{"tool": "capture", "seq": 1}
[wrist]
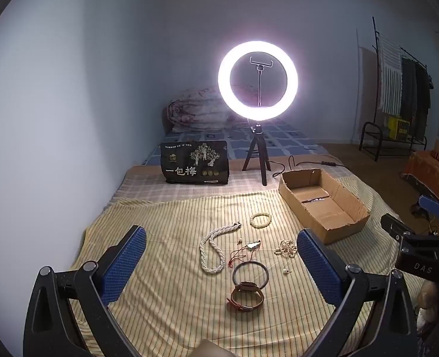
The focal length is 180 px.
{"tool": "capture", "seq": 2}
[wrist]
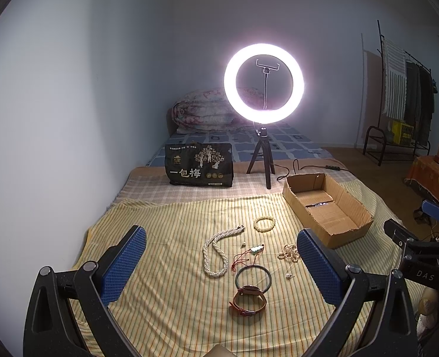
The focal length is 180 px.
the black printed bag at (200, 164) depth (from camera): 61.4 centimetres.
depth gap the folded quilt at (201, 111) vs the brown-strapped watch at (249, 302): 98.3 centimetres.
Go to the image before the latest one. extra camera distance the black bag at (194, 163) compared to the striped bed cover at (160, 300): 33.8 centimetres.
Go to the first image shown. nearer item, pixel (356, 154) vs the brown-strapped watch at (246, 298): The brown-strapped watch at (246, 298).
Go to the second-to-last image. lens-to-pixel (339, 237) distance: 34.4 centimetres.
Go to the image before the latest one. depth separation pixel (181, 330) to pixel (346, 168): 44.8 centimetres.
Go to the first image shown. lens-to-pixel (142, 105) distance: 88.7 centimetres.
